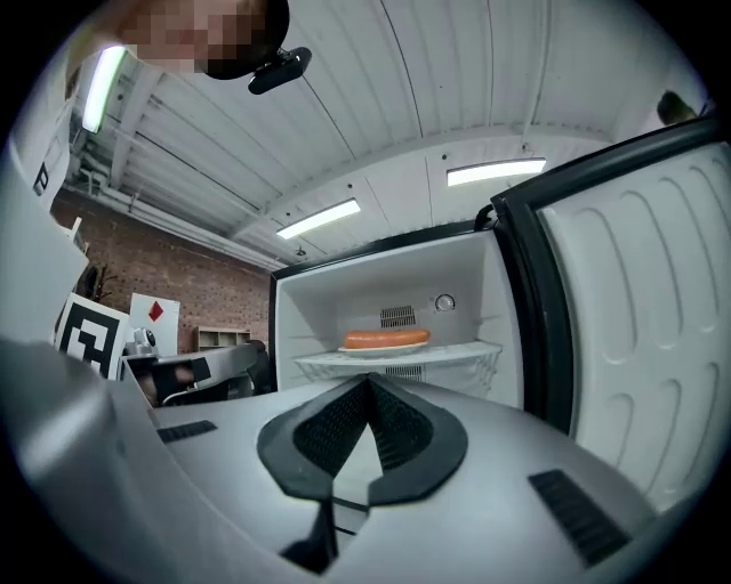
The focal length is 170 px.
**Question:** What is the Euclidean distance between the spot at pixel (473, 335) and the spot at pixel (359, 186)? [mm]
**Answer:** Just about 2140 millimeters.

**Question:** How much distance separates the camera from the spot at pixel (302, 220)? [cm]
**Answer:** 194.2 centimeters or so.

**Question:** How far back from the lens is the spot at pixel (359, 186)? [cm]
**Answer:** Its depth is about 193.2 centimeters.

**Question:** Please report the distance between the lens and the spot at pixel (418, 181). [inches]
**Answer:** Depth: 75.2 inches.

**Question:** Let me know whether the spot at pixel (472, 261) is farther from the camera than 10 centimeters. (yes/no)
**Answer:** yes

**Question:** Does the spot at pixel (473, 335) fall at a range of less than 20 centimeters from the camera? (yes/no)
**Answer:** no

